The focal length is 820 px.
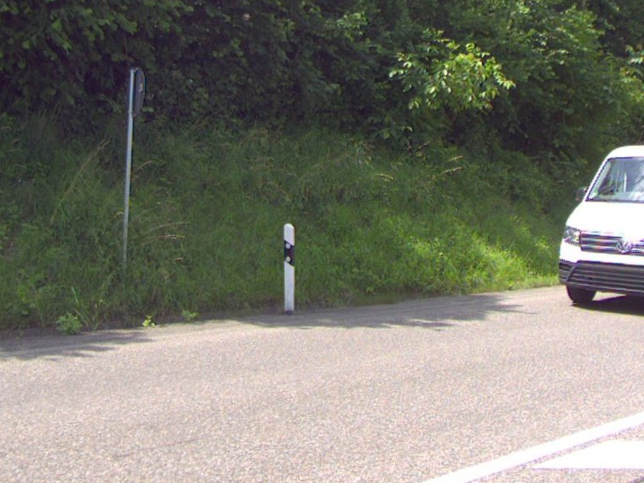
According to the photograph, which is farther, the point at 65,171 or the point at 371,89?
the point at 371,89

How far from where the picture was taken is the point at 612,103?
2057 cm

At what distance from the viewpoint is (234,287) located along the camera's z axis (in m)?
10.7

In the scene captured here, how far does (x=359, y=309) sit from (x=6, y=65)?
584 cm

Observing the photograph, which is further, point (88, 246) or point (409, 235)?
point (409, 235)

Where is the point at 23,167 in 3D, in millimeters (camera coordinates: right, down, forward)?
(-3917, -914, 10253)

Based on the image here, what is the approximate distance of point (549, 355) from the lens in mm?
8419

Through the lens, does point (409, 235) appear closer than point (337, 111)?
Yes

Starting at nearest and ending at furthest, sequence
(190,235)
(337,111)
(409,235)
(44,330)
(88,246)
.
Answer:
(44,330), (88,246), (190,235), (409,235), (337,111)

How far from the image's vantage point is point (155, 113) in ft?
40.7

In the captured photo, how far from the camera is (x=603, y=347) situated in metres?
9.01

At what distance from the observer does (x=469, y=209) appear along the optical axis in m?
17.0

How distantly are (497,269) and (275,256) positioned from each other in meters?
5.08

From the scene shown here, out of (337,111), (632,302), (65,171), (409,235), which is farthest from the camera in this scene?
(337,111)

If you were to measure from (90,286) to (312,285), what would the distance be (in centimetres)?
358

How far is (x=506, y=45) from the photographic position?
717 inches

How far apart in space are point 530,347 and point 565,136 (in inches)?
532

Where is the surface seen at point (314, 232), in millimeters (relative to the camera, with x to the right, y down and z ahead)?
(-146, -140, 13042)

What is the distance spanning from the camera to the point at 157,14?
39.4 ft

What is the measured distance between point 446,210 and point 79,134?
292 inches

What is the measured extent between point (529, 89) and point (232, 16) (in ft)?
28.8

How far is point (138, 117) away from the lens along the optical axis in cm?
1148

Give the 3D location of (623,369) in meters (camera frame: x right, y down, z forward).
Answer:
(2.54, 1.05, 7.86)
